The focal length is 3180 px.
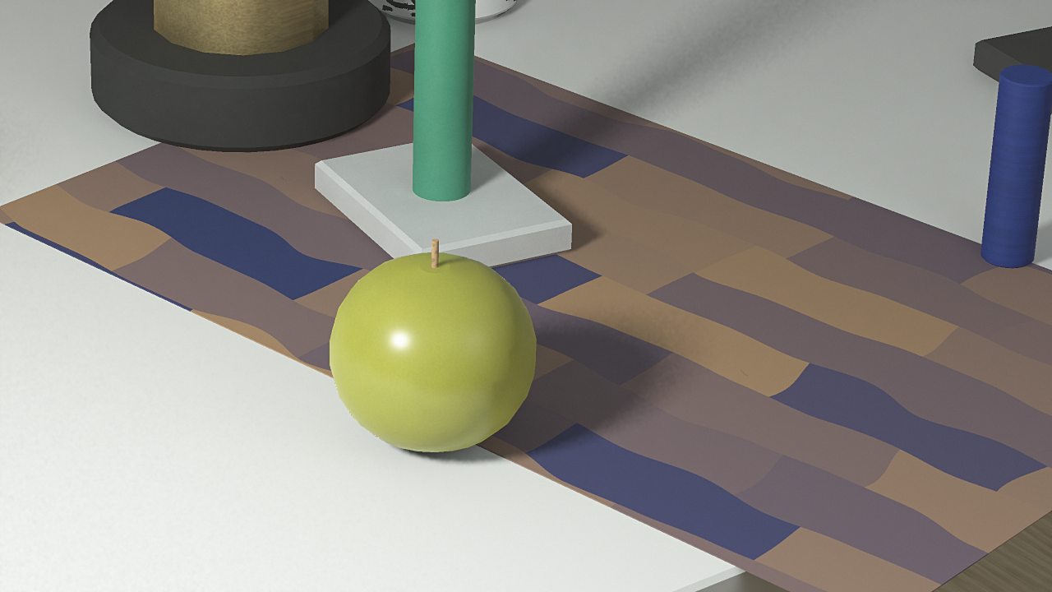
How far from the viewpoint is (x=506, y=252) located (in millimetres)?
1259

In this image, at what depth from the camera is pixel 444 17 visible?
1.24 metres

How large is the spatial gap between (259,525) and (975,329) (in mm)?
309

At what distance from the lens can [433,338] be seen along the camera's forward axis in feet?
3.57

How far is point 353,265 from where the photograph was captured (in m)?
1.26

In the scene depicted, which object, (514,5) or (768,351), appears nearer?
(768,351)

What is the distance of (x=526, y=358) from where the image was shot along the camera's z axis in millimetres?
1109

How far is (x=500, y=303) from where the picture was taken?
1.10 m

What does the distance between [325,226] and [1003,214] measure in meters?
0.27

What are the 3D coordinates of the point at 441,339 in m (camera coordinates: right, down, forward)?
(-0.029, 0.015, 1.089)

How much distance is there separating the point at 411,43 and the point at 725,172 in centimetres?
19.2

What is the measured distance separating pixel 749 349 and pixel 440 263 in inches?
6.01

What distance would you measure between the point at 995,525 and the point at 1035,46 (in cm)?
40.7

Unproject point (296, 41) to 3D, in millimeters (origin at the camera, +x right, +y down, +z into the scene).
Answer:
(-99, -109, 1366)

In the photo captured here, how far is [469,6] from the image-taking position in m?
1.25

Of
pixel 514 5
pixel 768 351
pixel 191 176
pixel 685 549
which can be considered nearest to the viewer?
pixel 685 549

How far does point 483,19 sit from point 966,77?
22.6 centimetres

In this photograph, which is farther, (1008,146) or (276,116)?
(276,116)

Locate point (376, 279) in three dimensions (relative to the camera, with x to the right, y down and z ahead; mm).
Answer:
(-52, -6, 1109)

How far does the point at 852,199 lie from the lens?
1.33m

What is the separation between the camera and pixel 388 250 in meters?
1.26

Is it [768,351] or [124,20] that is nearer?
[768,351]

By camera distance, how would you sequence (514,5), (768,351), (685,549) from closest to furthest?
1. (685,549)
2. (768,351)
3. (514,5)
